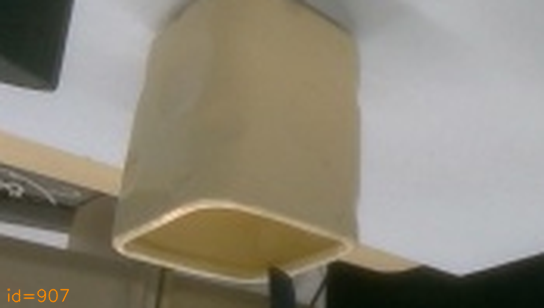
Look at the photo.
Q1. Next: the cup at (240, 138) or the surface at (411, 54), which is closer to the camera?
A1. cup at (240, 138)

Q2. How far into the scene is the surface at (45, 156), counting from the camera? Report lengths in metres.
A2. 0.541

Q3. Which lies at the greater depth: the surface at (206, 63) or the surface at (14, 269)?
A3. surface at (14, 269)

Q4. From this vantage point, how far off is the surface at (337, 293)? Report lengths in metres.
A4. 1.467

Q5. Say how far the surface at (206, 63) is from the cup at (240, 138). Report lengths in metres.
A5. 0.039

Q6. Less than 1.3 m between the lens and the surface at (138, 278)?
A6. no

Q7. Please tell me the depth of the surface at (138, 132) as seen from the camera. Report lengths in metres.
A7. 0.307

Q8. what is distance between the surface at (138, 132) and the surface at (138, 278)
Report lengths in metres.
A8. 1.554

